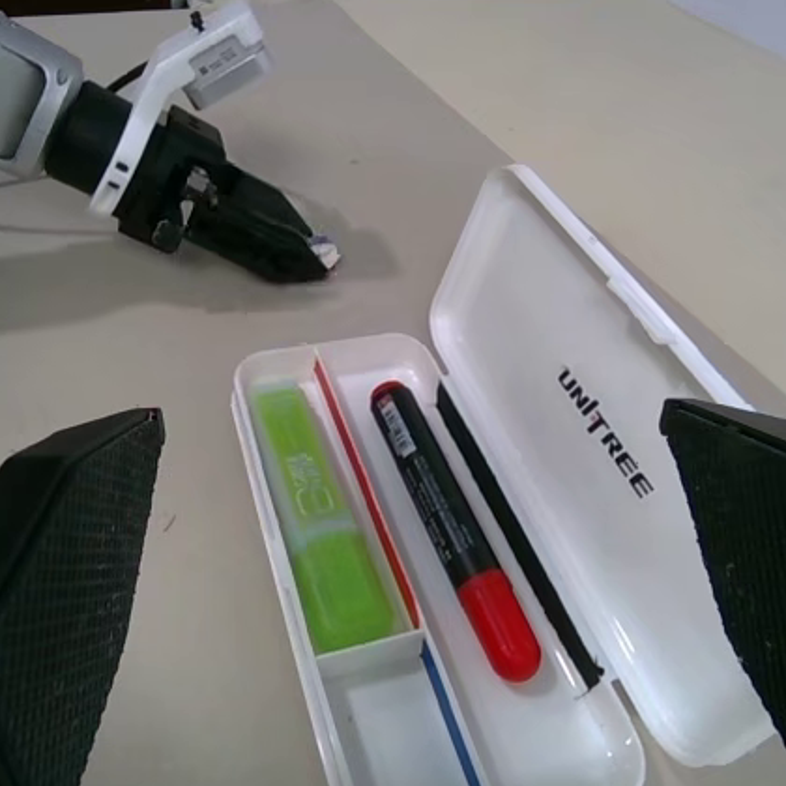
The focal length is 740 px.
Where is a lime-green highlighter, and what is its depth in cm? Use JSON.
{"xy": [343, 599], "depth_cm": 23.7}
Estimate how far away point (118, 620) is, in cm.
8.3
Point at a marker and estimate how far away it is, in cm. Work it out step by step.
Pixel: (493, 609)
Edge pixels: (433, 542), (475, 522)
Apparent span = sqrt((475 - 433)^2 + (542 - 522)^2) = 47 px
True span ≈ 1.6 cm
Distance = focal length * true span / apparent span = 740 * 1.6 / 47 = 25.2 cm
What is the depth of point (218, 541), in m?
0.27
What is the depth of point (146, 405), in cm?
31.3
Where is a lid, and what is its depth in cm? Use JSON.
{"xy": [564, 360], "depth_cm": 25.6}
